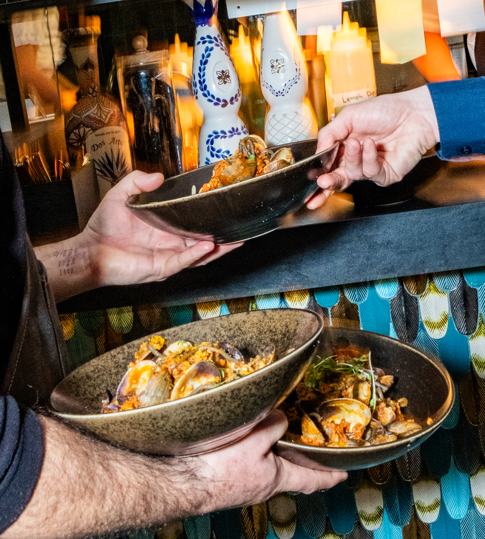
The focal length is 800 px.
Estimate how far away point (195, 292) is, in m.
1.123
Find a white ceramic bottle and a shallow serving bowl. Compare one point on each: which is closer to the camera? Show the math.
White ceramic bottle: at (285, 83), depth ≈ 119.8 cm
Shallow serving bowl: at (201, 408), depth ≈ 74.6 cm
Compare the depths: 74.6 < 119.8
Closer to the camera: shallow serving bowl
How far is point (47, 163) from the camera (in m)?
1.191
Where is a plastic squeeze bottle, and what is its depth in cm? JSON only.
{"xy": [351, 65], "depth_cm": 126.3}
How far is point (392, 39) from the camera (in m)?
1.318
